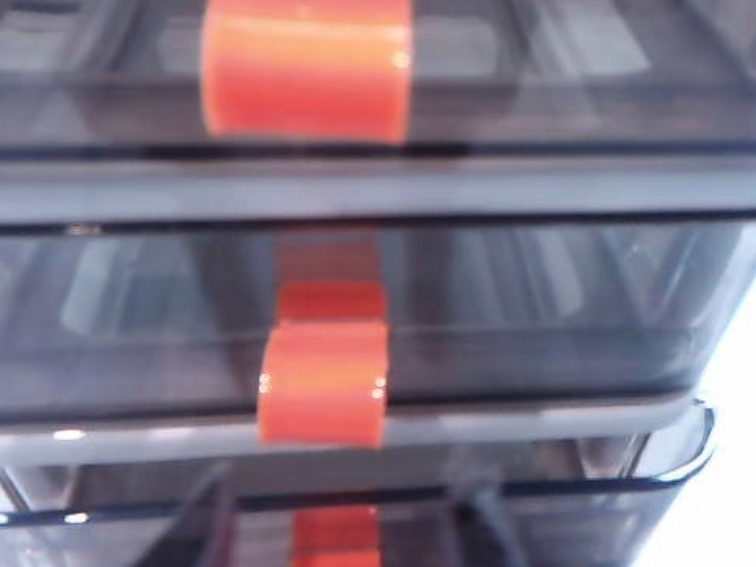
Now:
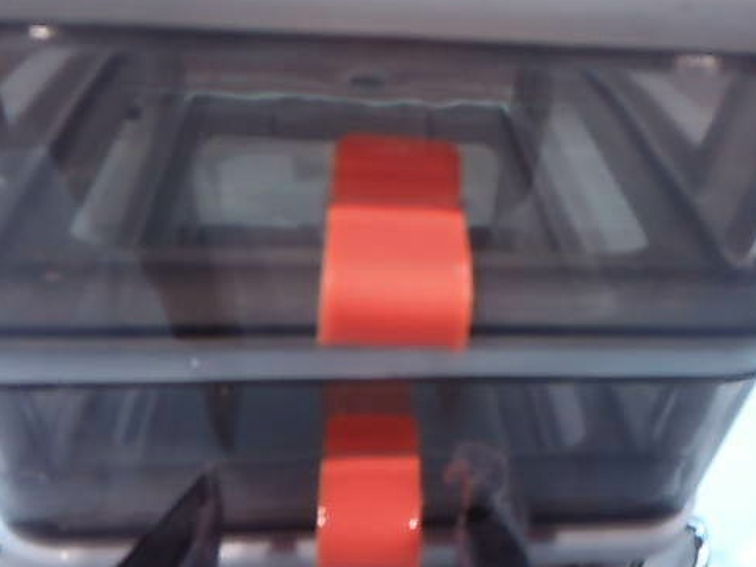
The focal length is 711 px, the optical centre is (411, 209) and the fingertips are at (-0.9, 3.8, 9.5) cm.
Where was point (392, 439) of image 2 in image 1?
[357, 305]
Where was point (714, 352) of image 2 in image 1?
[732, 178]
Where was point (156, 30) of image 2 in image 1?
out of view
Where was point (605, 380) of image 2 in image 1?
[598, 220]
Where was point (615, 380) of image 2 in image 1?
[610, 220]
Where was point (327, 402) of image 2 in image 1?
[284, 268]
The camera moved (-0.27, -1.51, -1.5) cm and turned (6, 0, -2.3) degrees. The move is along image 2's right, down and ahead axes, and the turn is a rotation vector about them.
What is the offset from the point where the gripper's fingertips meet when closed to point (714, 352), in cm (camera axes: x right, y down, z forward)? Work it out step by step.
In image 1: (732, 178)
Lens distortion: small
With the camera's turn undone = (732, 178) rotated by (-6, 0, 2.3) degrees = (732, 265)
Shift in y = 265 - 352 = -87 px
Pixels from centre = 265 - 209 = 56 px
Depth = (focal length × move down - pixels from centre × move ahead) / shift = (711 × (-1.51) - 56 × (-1.5)) / (-87) = (-1073.61 - (-84)) / (-87) = -989.61 / (-87) = 11.4 cm
Right of the camera = (x - centre x) × depth / focal length = (714 - 411) × 11.4 / 711 = 4.9 cm
Down from the camera = (y - centre y) × depth / focal length = (352 - 209) × 11.4 / 711 = 2.3 cm
Offset = (right, down, depth) - fingertips = (4.9, 2.3, 11.4) - (-0.9, 3.8, 9.5) = (5.8, -1.5, 1.9) cm
Between the fingers? no
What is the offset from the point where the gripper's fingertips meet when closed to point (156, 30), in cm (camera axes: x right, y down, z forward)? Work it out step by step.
In image 1: out of view, so can't triangulate
Depth ≈ 8.1 cm
Right of the camera = (x - centre x) × depth / focal length = (156 - 411) × 8.1 / 711 = -2.9 cm
Down from the camera = (y - centre y) × depth / focal length = (30 - 209) × 8.1 / 711 = -2.0 cm
Offset = (right, down, depth) - fingertips = (-2.9, -2.0, 8.1) - (-0.9, 3.8, 9.5) = (-2.0, -5.8, -1.4) cm
Between the fingers? no
